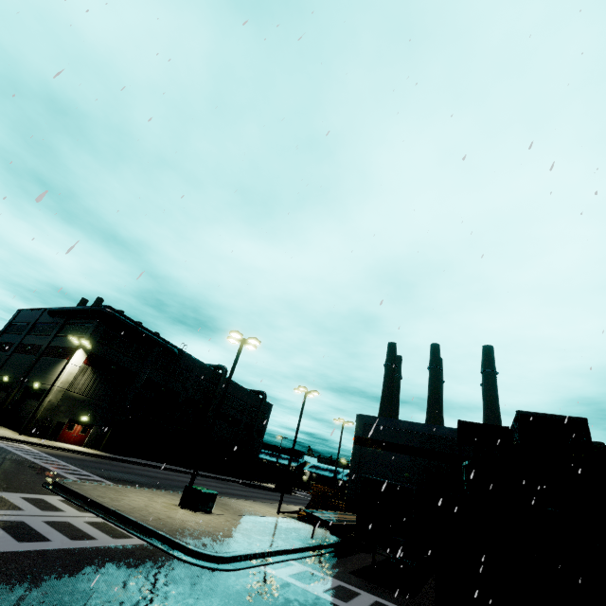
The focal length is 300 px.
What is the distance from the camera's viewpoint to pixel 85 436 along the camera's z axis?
3416 cm

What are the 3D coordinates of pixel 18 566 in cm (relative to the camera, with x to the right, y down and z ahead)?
(-624, 579, 665)

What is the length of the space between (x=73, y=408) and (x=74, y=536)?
3038 cm

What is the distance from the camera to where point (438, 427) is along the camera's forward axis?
31969 mm

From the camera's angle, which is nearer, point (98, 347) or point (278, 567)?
point (278, 567)

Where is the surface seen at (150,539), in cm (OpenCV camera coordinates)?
(-531, 821, 1053)

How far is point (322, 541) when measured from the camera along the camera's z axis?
1794 centimetres

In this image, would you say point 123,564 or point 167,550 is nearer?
point 123,564

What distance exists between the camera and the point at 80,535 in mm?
9352

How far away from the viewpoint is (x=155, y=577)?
7.98m

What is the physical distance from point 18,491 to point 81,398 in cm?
2579

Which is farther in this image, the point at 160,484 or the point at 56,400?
the point at 56,400

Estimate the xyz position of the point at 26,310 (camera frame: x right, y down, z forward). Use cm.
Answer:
(-4287, 110, 4706)

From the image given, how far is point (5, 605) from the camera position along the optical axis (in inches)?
209

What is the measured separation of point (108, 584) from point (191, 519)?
8161mm

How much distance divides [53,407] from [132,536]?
94.6 feet

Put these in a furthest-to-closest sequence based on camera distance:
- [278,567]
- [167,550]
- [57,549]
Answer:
[278,567] → [167,550] → [57,549]

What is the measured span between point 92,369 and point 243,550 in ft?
106

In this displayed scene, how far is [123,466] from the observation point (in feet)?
97.1

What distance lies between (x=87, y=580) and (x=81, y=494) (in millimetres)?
8030

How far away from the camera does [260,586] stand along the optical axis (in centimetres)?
930

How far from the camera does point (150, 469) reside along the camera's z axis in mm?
33656

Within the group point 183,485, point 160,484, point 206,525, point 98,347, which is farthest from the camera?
point 98,347
